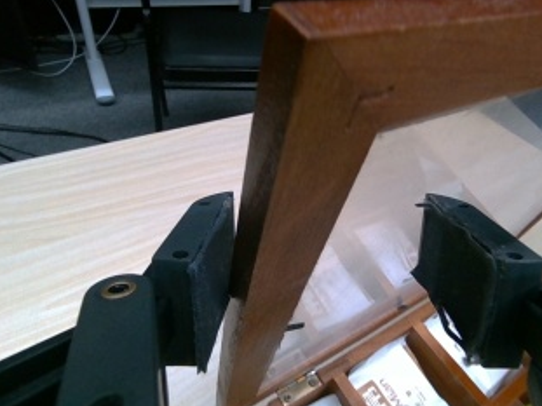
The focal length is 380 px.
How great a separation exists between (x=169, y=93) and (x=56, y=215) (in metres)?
1.49

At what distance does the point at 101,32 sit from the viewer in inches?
76.24

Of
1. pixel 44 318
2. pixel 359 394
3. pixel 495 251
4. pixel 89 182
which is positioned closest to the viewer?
pixel 495 251

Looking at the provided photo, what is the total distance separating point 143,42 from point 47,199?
1.97 metres

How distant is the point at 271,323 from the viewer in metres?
0.10

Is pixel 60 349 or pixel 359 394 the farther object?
pixel 359 394

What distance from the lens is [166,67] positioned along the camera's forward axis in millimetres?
1052

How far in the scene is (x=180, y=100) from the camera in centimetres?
168.6

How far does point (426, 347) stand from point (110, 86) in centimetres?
171.1

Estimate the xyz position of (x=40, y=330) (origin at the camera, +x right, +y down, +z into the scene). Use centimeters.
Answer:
(-15.5, 8.6, 26.7)

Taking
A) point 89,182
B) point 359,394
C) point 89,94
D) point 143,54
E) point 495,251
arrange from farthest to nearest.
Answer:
point 143,54, point 89,94, point 89,182, point 359,394, point 495,251

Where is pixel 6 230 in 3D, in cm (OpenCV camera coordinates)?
(-21.6, 2.3, 32.4)

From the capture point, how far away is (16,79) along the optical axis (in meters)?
1.68

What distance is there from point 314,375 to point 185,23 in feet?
4.09

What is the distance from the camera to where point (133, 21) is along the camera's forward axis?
2.06 metres

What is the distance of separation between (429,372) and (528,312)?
19.1 centimetres

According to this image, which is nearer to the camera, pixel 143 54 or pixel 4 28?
pixel 4 28

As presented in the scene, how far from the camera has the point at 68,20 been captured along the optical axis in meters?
1.93

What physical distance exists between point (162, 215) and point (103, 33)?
6.380 ft

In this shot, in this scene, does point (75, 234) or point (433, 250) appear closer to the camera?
point (433, 250)

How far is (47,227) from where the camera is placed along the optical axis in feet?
1.09

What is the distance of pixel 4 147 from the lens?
135.6 centimetres

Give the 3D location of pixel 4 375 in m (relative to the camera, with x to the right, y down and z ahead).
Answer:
(-0.040, 0.026, 0.059)
